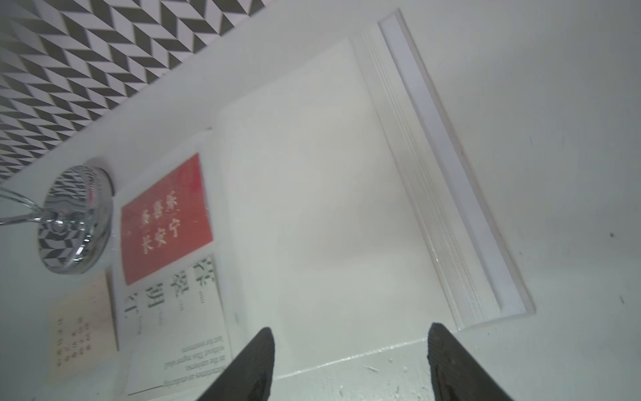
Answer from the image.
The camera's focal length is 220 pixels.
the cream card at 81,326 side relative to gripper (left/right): left
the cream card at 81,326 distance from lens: 30.2 centimetres
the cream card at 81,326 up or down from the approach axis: down
